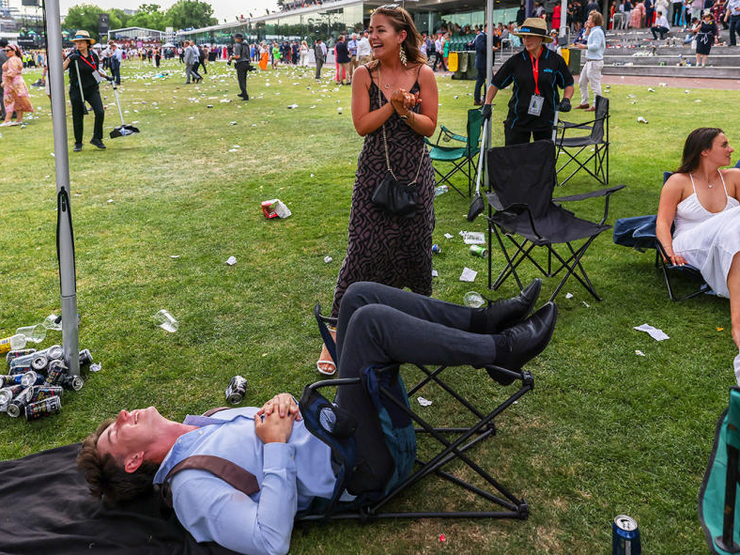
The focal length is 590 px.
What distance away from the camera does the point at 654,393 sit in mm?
3046

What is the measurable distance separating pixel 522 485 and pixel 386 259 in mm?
1375

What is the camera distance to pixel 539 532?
2227mm

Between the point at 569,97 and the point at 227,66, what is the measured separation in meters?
33.5

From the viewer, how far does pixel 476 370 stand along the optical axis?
3.41 meters

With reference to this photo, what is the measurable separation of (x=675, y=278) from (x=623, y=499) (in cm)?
255

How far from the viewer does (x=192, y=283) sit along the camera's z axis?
4666 mm

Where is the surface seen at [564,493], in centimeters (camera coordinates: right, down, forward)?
(79, 87, 241)

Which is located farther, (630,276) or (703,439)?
(630,276)

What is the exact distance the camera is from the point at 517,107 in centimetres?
585

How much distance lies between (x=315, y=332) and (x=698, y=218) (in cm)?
259

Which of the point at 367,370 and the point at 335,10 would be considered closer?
the point at 367,370

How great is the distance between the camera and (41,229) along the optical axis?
238 inches

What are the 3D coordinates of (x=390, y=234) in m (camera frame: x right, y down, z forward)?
(0.11, -0.24, 3.24)

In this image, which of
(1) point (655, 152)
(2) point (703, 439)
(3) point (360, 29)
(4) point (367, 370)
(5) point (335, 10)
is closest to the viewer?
(4) point (367, 370)

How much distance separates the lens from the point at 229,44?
50102 millimetres

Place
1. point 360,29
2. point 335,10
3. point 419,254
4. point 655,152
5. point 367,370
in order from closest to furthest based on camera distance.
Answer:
point 367,370
point 419,254
point 655,152
point 360,29
point 335,10

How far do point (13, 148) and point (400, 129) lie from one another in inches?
388

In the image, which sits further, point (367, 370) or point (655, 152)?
point (655, 152)

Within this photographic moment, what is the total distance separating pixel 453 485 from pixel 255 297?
7.71 feet

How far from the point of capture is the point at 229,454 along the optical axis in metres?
2.11

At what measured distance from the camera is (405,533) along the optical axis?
2.25m

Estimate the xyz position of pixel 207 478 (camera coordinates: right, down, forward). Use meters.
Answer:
(-0.55, 0.68, 2.00)
